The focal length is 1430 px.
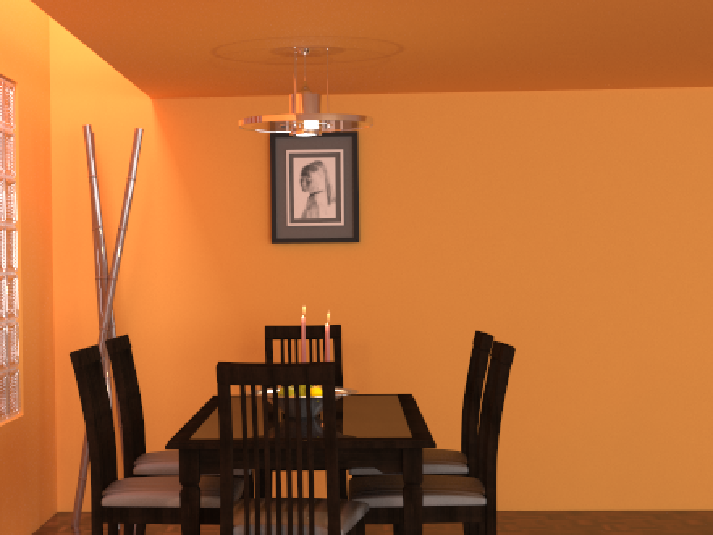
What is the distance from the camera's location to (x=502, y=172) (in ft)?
19.4

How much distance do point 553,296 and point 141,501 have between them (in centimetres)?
253

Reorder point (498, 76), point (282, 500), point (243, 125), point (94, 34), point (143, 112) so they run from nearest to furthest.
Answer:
point (282, 500)
point (94, 34)
point (243, 125)
point (498, 76)
point (143, 112)

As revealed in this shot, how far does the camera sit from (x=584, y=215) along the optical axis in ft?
19.4

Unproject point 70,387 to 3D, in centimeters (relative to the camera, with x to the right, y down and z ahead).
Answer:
(-119, 50, 590)

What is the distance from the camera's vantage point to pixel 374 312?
590 cm

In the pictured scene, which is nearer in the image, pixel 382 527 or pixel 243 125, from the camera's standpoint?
pixel 243 125

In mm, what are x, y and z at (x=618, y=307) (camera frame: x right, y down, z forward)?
(1060, 165, 5907)

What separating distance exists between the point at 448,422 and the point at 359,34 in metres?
2.10

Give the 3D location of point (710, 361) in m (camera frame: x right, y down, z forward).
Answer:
(1.43, 0.38, 5.91)

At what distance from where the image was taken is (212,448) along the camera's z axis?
367 centimetres

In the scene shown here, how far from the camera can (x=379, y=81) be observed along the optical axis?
549cm

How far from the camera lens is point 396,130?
232 inches

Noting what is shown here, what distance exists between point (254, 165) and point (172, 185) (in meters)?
0.35

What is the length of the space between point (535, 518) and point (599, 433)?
45cm

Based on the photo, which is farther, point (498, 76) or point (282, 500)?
point (498, 76)

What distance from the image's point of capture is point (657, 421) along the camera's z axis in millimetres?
5910

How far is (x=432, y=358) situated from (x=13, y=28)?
83.5 inches

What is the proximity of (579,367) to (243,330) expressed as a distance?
138cm

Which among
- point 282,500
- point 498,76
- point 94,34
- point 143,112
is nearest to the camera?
point 282,500

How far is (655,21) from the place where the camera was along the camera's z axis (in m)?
4.22

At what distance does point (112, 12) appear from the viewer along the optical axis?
3.84 metres

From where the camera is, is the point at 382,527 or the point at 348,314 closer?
the point at 382,527
